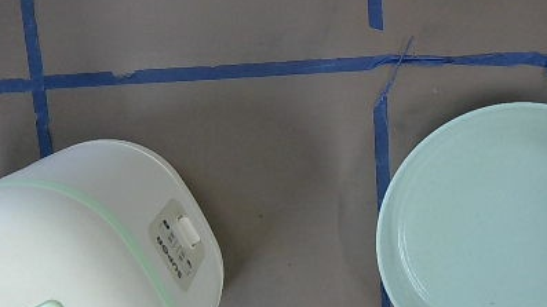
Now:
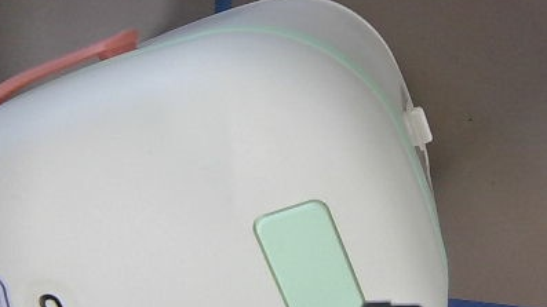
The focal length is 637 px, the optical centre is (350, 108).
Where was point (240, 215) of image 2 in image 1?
out of view
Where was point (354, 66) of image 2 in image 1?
[84, 200]
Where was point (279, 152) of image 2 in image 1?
[20, 270]
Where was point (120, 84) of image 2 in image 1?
out of view
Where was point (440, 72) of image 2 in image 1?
[228, 181]
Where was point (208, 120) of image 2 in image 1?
out of view
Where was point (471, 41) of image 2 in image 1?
[248, 154]
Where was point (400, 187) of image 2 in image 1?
[119, 282]
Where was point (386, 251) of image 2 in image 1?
out of view
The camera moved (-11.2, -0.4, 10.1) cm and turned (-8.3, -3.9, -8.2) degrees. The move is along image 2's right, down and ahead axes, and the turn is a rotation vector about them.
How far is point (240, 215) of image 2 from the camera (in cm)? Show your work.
Match in image 1: out of view, so can't triangulate
Depth ≈ 20.8 cm
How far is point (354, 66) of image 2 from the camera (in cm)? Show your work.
Match in image 1: (84, 200)
Lens distortion: small
With the camera's turn undone = (84, 200) rotated by (8.3, 3.9, 8.2) degrees = (131, 72)
Parallax in x = 131 − 354 = -223 px
Pixels from centre = 131 − 350 = -219 px
Depth = (focal length × move right − pixels from centre × move ahead) / parallax = (637 × (-11.2) − (-219) × 10.1) / (-223) = (-7134.4 − (-2211.9)) / (-223) = -4922.5 / (-223) = 22.1 cm
